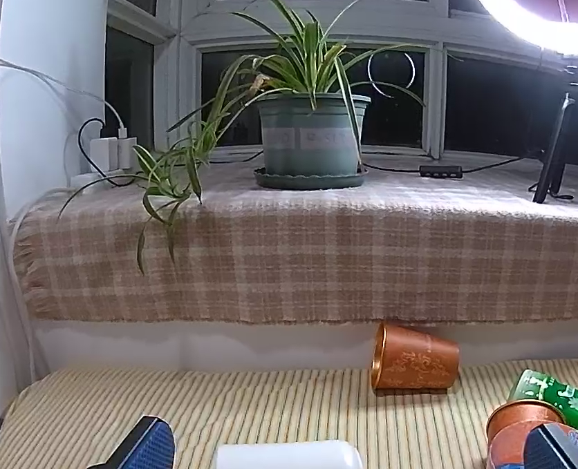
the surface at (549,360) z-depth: 44.0 cm
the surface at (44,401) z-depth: 40.9 cm
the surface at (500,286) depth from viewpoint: 42.8 cm
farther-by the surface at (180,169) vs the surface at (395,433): 5.5 cm
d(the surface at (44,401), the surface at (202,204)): 29.3 cm
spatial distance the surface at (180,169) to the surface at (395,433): 32.4 cm
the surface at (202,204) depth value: 44.2 cm
